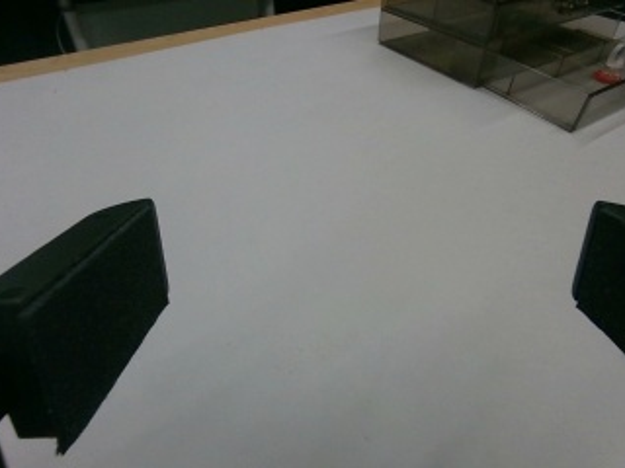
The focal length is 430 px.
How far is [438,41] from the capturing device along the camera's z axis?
0.387 meters

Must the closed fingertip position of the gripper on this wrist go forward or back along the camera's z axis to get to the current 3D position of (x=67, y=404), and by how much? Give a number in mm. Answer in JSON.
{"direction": "back", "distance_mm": 49}

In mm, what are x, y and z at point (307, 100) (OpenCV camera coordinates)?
(-3, -113, 358)

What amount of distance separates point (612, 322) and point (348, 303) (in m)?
0.128

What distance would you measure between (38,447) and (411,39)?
420 mm

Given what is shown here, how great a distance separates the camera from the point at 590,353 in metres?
0.176

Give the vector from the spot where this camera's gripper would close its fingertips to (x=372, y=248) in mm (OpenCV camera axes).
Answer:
(16, 6, 116)

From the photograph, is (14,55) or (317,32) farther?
(14,55)

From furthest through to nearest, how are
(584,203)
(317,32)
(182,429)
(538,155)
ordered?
(317,32) > (538,155) > (584,203) > (182,429)

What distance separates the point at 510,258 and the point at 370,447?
0.418ft

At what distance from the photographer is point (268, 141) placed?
0.309 metres

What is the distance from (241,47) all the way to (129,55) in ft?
0.356

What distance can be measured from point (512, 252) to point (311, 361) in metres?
0.126

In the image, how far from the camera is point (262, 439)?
0.154 metres

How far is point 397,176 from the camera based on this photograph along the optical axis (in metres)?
0.277

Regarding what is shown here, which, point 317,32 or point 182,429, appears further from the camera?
point 317,32

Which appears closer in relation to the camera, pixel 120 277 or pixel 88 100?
pixel 120 277

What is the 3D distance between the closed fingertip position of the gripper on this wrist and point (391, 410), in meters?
0.084

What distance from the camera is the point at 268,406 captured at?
0.163 metres

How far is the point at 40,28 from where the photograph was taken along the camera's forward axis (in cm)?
148.4

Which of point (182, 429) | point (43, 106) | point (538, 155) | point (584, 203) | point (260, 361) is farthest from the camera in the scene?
point (43, 106)

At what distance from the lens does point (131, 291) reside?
76 mm

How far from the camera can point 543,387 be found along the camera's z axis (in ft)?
0.544

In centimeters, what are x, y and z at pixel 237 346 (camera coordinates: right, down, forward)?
(-3.2, 4.8, 18.3)

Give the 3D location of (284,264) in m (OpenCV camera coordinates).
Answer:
(-0.014, 0.015, 0.219)

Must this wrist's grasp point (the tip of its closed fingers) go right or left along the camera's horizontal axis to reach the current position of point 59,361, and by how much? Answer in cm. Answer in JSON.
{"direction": "left", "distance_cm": 5.1}

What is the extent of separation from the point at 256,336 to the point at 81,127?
23.5 cm
